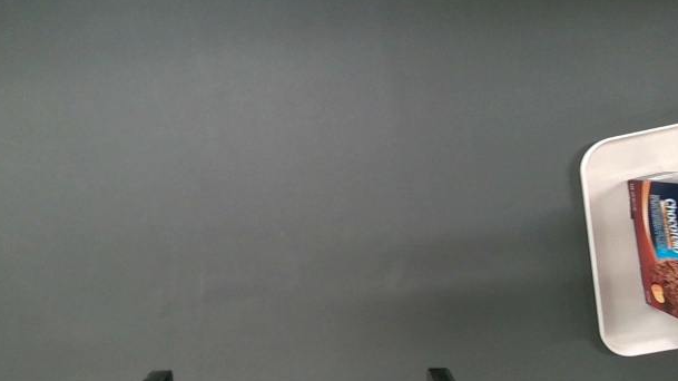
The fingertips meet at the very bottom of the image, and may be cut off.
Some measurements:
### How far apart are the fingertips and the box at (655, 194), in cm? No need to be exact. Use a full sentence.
Measured at the fingertips, my distance to the box at (655, 194) is 44 cm.

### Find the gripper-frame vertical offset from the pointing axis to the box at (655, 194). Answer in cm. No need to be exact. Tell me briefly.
Move the gripper 4 cm up.

